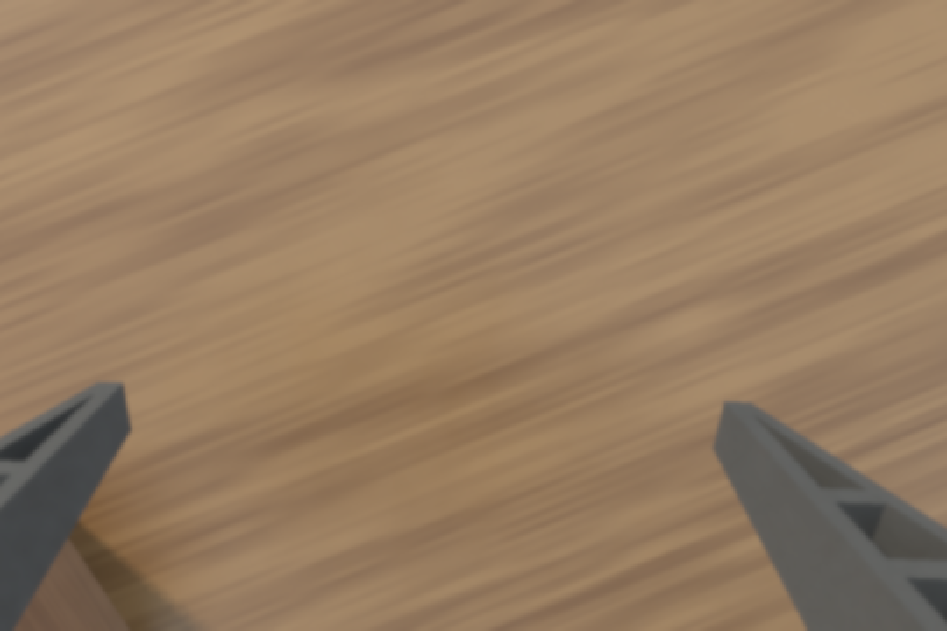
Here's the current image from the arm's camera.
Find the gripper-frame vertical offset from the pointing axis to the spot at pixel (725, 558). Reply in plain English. Roughly 66mm down.
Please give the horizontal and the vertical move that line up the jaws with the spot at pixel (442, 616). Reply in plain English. Jog 5mm right and 77mm down.
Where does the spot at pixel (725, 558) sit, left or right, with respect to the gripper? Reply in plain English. Right.
